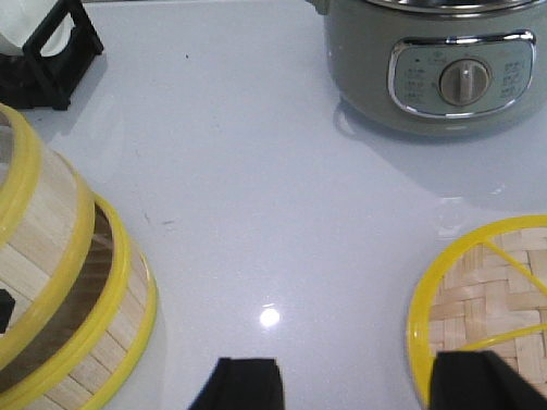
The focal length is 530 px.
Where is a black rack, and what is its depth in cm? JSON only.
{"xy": [35, 81], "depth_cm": 60.1}
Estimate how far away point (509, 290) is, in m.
0.39
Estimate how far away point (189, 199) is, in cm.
51.1
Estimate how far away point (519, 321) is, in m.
0.37
